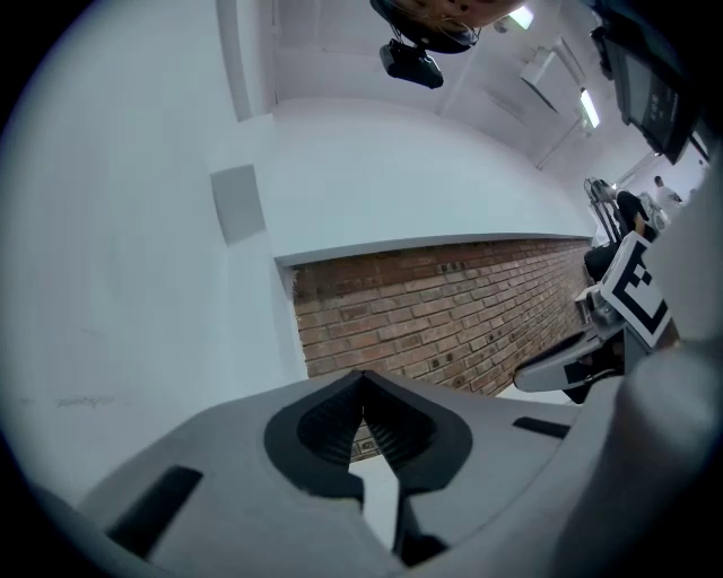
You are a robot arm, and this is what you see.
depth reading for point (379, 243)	0.651 metres
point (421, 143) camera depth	0.964 metres
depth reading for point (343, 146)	0.796 metres
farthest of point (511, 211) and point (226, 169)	Point (511, 211)
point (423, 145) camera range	0.962 metres
